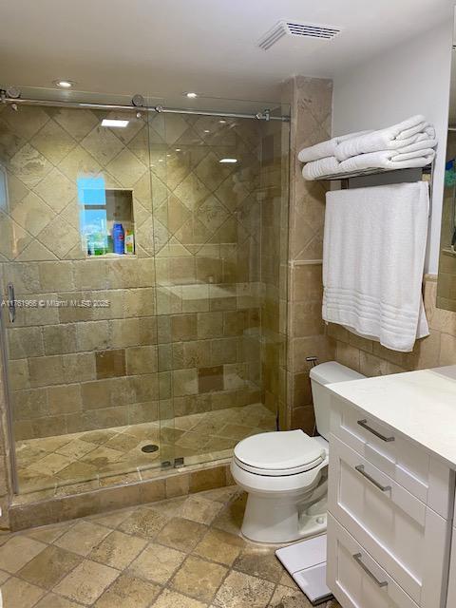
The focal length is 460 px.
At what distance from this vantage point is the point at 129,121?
2.95 meters

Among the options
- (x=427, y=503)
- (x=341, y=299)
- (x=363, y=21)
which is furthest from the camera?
(x=341, y=299)

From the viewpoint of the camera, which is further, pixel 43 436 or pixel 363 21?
pixel 43 436

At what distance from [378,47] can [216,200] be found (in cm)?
126

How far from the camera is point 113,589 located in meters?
1.93

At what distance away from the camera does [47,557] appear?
2.12 m

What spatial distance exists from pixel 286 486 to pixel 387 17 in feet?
6.44

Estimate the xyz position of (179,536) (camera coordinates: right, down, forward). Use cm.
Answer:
(-24, 113, 225)

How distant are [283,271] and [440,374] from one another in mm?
1178

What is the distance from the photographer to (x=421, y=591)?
1.30 meters

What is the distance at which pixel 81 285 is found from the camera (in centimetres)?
310

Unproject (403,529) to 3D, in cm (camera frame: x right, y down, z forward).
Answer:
(52, 66, 136)

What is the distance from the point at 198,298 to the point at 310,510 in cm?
143

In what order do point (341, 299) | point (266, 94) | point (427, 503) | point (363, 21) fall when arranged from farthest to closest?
point (266, 94), point (341, 299), point (363, 21), point (427, 503)

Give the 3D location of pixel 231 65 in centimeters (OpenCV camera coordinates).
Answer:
(2, -118, 230)

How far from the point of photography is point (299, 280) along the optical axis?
2676mm

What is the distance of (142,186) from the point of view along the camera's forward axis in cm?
312

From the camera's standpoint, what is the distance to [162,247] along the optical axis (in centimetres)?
300

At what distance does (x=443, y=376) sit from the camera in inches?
70.1

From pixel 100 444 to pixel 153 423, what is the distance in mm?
402

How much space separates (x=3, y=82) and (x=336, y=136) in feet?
6.10

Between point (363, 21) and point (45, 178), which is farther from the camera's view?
point (45, 178)

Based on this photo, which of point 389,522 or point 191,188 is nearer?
point 389,522
